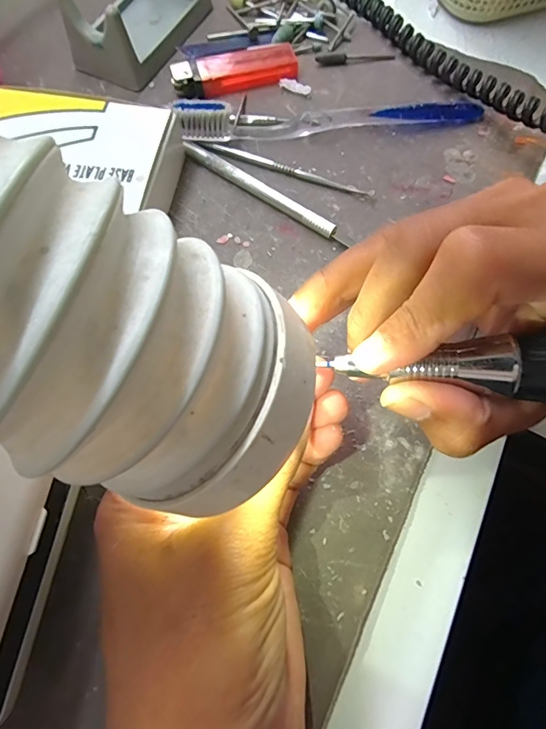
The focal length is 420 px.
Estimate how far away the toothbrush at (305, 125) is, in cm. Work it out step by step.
Opposite edges: (177, 119), (481, 119)
True size across the line of sight ≈ 17.9 cm
Apparent size = 481 - 177 = 304 px
Depth = focal length * true size / apparent size = 420 * 17.9 / 304 = 24.7 cm
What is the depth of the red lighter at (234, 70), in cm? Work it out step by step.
Opposite edges: (172, 84), (297, 59)
True size across the line of sight ≈ 8.1 cm
Apparent size = sqrt((297 - 172)^2 + (84 - 59)^2) = 127 px
Depth = focal length * true size / apparent size = 420 * 8.1 / 127 = 26.8 cm
